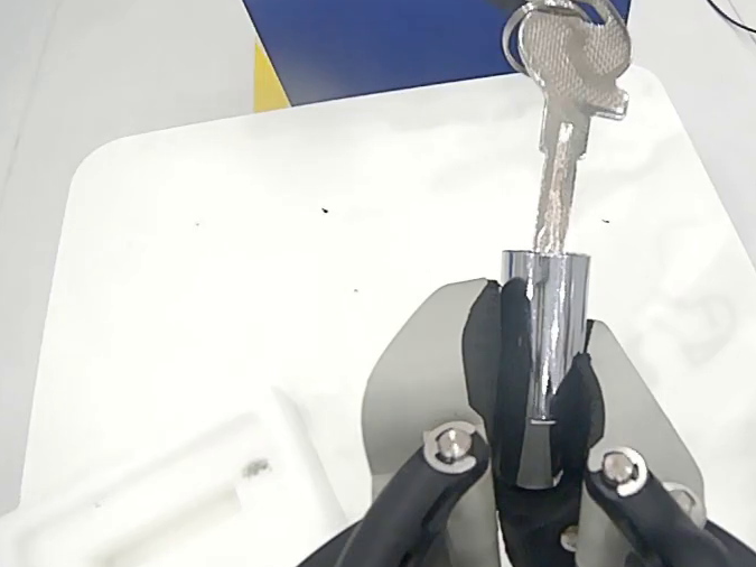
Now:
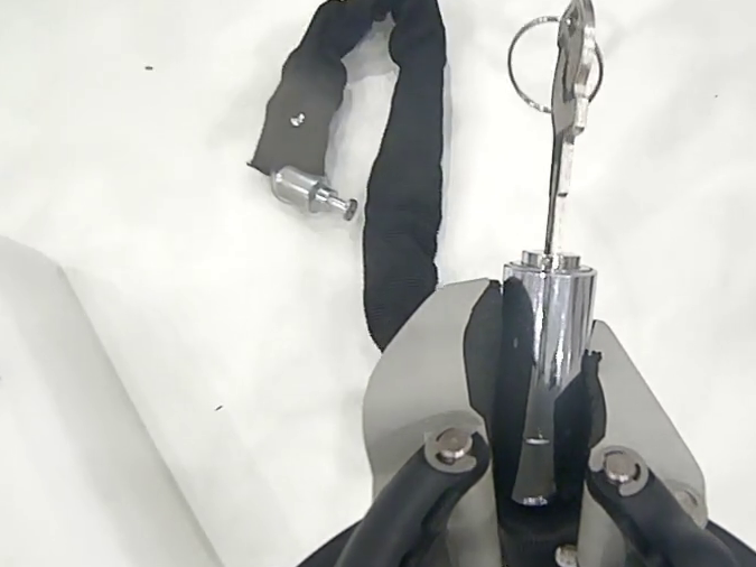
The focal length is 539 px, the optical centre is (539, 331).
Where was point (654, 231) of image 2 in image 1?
[657, 395]
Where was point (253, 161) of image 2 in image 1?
hidden
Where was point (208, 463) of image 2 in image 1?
hidden
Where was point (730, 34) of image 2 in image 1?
[704, 274]
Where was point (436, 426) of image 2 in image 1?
moved
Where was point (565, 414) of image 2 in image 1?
moved
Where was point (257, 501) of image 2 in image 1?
hidden
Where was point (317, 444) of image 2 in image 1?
hidden
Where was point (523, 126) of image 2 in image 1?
hidden
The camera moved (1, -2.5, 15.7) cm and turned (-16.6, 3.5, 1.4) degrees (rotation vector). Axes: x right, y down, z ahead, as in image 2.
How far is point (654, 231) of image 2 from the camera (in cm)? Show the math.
Same point in image 1: (657, 395)
Lens distortion: small
With the camera's turn undone = (657, 395) rotated by (16.6, -3.5, -1.4) degrees = (623, 235)
Shift in x = 623 − 654 = -31 px
Pixels from centre = 623 − 539 = 84 px
Depth = (focal length × move right − pixels from centre × move ahead) / shift = (539 × 1 − 84 × 15.7) / (-31) = (539 − 1318.8) / (-31) = -779.8 / (-31) = 25.2 cm
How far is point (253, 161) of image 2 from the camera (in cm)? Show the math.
Same point in image 1: hidden, so can't triangulate
Depth ≈ 24.7 cm
